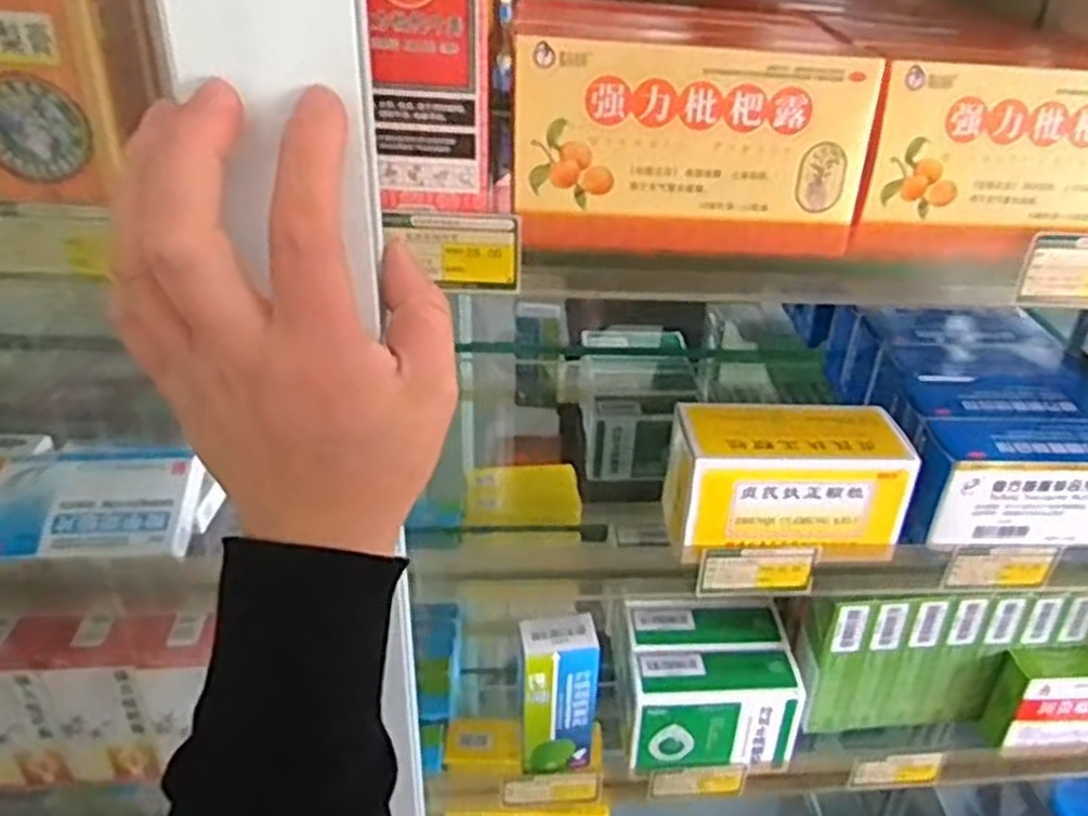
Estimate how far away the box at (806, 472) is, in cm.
53.4
